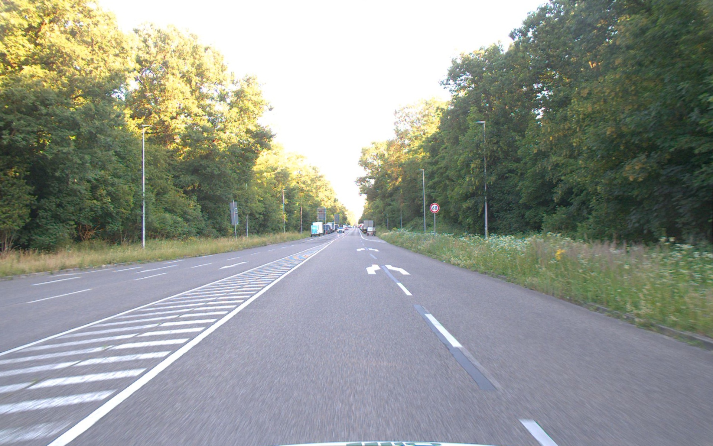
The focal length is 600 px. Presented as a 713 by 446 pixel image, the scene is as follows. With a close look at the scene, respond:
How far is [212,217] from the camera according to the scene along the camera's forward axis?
210 feet

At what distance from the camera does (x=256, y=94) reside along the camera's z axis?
195 feet

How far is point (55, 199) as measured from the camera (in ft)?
115

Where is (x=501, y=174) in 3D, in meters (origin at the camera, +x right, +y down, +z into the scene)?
(9.66, -2.97, 41.45)

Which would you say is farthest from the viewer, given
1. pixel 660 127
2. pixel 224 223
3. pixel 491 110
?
pixel 224 223

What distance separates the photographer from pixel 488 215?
45738mm

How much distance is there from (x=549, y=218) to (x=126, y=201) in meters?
27.4

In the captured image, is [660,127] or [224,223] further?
[224,223]

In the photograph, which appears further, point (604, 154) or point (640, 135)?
point (604, 154)

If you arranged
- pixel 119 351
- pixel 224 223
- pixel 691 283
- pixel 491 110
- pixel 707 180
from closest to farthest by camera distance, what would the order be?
pixel 119 351 → pixel 691 283 → pixel 707 180 → pixel 491 110 → pixel 224 223

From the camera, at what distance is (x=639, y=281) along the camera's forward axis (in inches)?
399

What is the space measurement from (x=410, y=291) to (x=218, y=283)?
19.5 feet

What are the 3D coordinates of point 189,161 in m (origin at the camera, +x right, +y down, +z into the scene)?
(-17.95, -5.74, 62.22)

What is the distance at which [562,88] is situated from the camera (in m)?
35.3

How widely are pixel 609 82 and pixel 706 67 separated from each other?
8214 mm

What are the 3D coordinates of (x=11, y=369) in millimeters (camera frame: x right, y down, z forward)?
(-4103, 1669, 7014)

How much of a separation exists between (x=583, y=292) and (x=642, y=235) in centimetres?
1657

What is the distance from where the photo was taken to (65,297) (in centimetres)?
1564

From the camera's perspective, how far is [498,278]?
19113 millimetres

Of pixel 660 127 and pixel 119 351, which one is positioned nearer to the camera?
pixel 119 351

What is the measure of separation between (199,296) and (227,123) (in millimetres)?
46147

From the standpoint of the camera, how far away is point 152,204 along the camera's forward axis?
4454 centimetres

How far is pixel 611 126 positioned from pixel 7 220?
2947 cm
